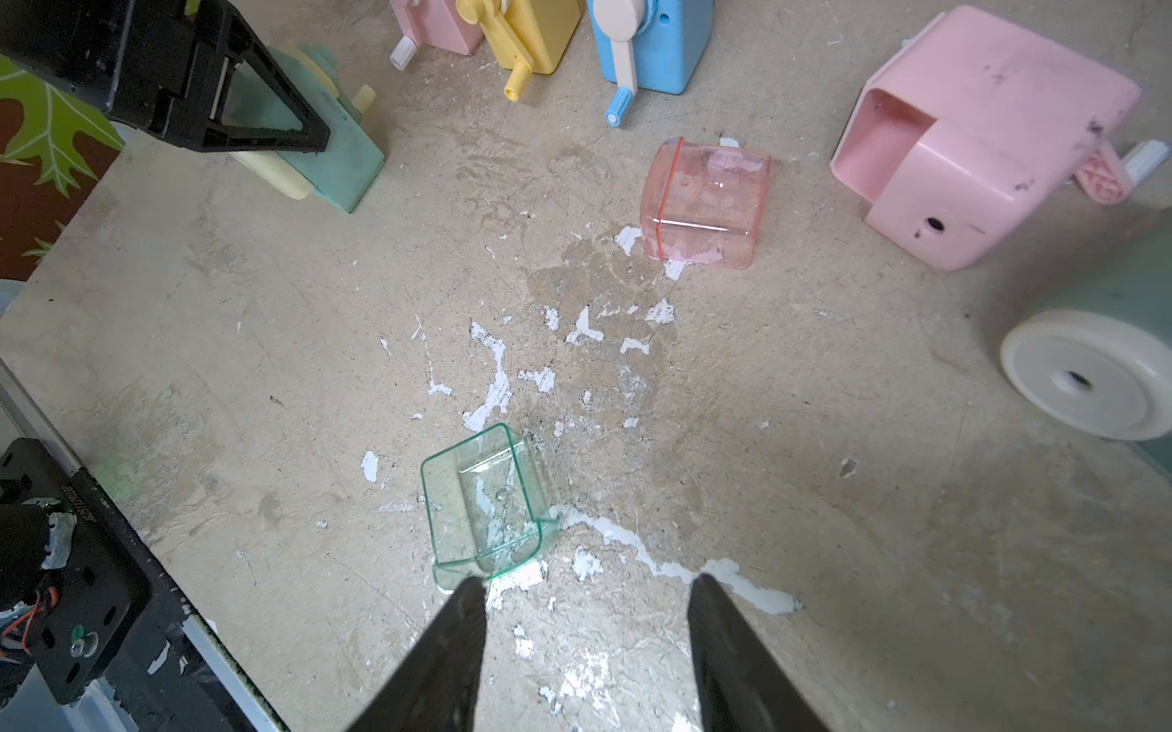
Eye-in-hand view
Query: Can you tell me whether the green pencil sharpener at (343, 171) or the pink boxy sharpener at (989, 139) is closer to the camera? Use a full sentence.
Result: The nearer to the camera, of the green pencil sharpener at (343, 171) and the pink boxy sharpener at (989, 139), is the pink boxy sharpener.
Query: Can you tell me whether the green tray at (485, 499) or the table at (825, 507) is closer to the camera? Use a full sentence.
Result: The nearer to the camera, of the green tray at (485, 499) and the table at (825, 507), is the table.
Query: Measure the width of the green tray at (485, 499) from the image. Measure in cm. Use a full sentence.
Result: The real-world width of the green tray at (485, 499) is close to 6.8 centimetres.
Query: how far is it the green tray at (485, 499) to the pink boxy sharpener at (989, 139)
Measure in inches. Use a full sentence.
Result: The 3D distance between the green tray at (485, 499) and the pink boxy sharpener at (989, 139) comes to 10.3 inches.
